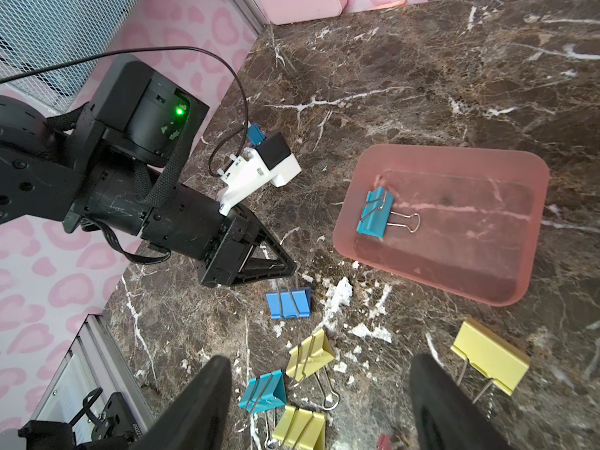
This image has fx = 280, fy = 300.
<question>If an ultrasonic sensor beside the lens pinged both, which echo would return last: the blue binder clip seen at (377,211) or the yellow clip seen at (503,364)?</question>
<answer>the blue binder clip</answer>
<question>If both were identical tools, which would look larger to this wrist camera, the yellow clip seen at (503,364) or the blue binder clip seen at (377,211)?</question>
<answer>the yellow clip</answer>
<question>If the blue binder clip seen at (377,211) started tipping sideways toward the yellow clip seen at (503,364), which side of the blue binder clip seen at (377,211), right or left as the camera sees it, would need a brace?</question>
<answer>right</answer>
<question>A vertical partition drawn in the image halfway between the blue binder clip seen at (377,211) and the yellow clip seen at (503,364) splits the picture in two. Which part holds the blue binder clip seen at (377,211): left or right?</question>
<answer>left</answer>
